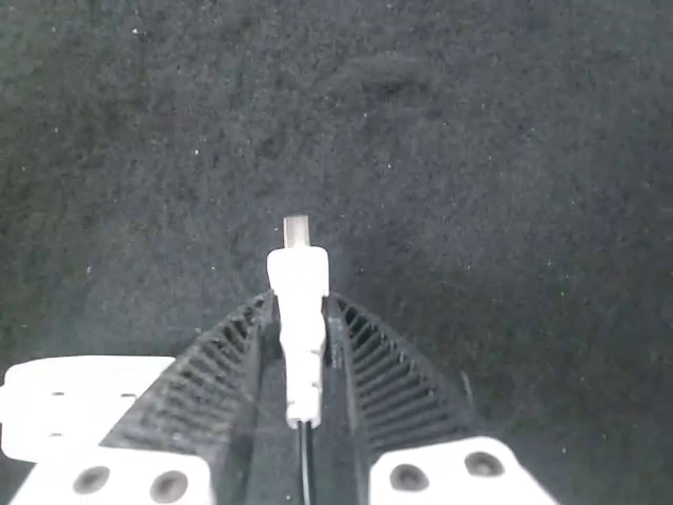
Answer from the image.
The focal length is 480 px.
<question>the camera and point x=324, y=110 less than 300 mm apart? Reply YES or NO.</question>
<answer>YES.</answer>
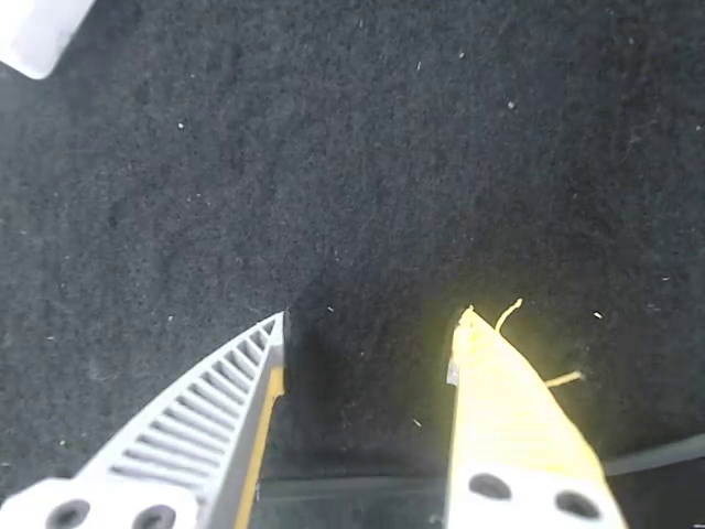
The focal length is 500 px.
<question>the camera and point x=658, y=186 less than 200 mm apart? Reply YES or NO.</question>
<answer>YES.</answer>
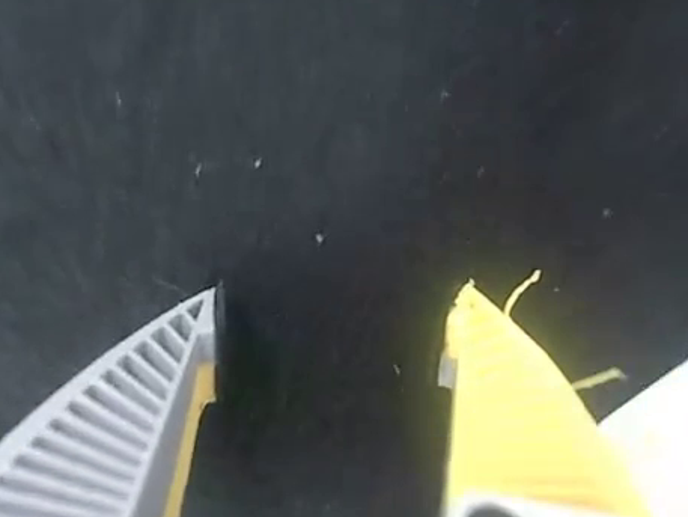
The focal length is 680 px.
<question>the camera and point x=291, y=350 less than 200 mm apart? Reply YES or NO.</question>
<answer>YES.</answer>
